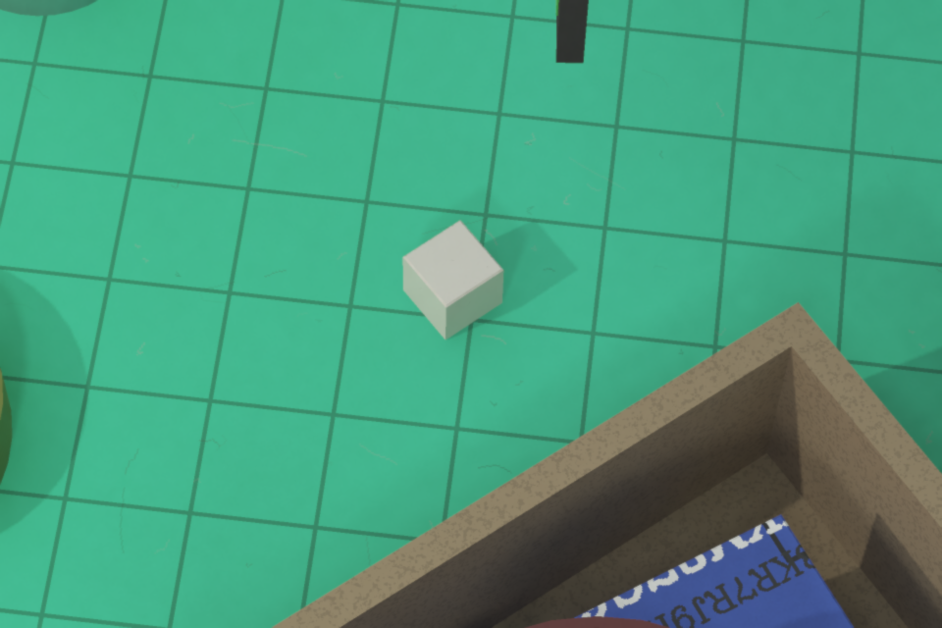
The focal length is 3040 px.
Query: What's the depth of the cube seen at 452,280 in this frame?
Result: About 960 millimetres
Query: What's the depth of the surface at 437,119 in this frame?
Result: About 1015 millimetres
Query: What's the depth of the surface at 403,497 in this frame?
Result: About 949 millimetres
Query: What's the depth of the surface at 477,311 in this frame?
Result: About 974 millimetres
Query: What's the depth of the surface at 527,49 in this frame?
Result: About 1029 millimetres
Query: What's the depth of the surface at 859,616 in this frame?
Result: About 929 millimetres
